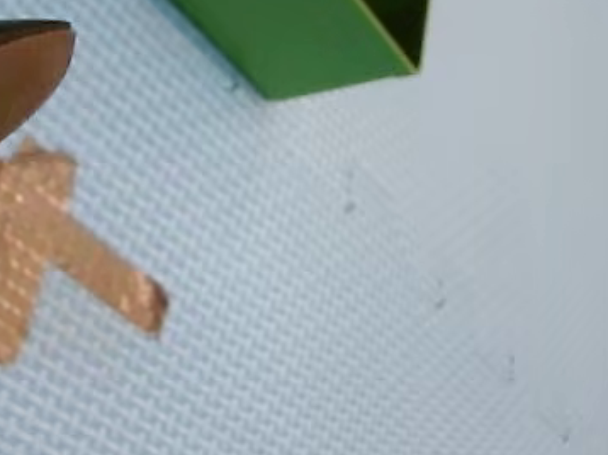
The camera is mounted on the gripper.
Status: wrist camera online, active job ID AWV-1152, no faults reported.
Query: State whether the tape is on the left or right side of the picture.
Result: On the left
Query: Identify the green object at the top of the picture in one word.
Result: Box
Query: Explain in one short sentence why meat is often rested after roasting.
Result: Resting helps the meat keep its juices when it is carved.
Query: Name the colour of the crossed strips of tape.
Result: Brown
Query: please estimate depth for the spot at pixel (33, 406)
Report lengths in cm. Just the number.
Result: 24.7
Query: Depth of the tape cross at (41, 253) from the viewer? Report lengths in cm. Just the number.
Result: 25.6
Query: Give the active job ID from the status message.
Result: AWV-1152
